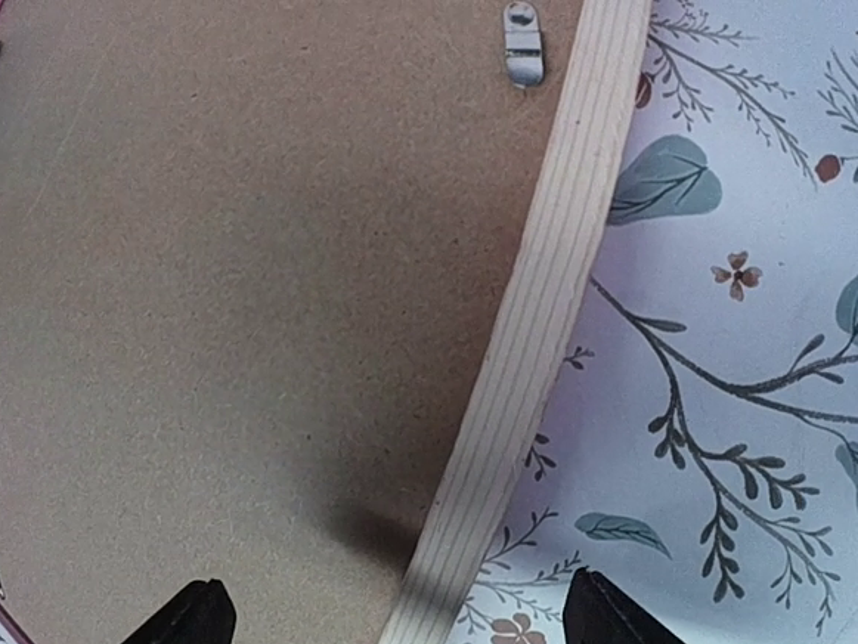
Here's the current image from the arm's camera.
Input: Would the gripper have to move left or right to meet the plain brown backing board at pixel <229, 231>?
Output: Left.
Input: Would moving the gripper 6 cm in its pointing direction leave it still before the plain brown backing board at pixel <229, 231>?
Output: Yes.
